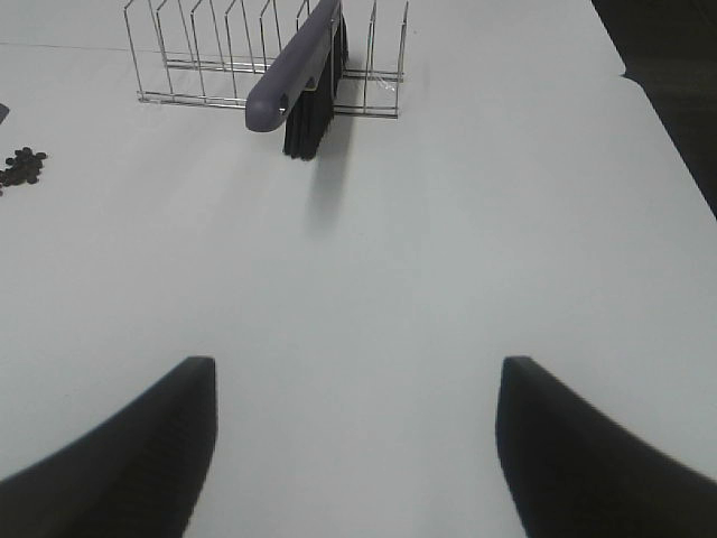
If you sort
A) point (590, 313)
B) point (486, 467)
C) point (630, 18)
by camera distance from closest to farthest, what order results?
1. point (486, 467)
2. point (590, 313)
3. point (630, 18)

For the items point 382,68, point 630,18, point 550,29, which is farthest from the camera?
point 630,18

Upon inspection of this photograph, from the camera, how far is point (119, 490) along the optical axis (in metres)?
0.071

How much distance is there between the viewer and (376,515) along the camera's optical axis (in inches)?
13.42

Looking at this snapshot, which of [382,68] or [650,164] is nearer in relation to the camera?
[650,164]

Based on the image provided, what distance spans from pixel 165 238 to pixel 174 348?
0.121 metres

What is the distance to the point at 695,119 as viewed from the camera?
2119 millimetres

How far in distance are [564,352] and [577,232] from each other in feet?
0.454

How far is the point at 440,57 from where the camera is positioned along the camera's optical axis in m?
0.738

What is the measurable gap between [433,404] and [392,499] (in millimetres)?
71

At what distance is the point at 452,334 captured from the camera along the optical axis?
1.422 ft

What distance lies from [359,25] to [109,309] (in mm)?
541

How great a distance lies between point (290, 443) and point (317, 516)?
0.162 feet

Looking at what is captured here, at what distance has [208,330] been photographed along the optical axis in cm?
43.3

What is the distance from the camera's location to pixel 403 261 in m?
0.486

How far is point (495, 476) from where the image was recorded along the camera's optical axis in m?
0.357

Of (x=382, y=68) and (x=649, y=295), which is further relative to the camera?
(x=382, y=68)

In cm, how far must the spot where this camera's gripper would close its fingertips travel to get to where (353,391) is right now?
28.6

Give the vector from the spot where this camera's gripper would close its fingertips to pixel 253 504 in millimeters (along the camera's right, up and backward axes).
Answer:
(-64, -124, -224)

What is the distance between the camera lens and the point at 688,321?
0.449 metres

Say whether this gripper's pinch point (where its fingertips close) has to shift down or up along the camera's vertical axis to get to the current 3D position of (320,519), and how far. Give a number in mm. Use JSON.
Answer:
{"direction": "down", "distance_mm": 130}

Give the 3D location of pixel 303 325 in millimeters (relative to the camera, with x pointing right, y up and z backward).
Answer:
(-44, -59, -437)

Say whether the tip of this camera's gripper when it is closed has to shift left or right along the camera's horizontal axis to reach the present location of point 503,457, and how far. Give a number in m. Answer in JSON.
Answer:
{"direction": "right", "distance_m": 0.030}

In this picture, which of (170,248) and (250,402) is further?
(170,248)

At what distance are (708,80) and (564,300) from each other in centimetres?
237.2

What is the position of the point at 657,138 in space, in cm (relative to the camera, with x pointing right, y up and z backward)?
(32.8, 12.2, -62.3)

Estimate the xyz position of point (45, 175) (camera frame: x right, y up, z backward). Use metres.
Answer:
(-0.309, 0.073, -0.558)
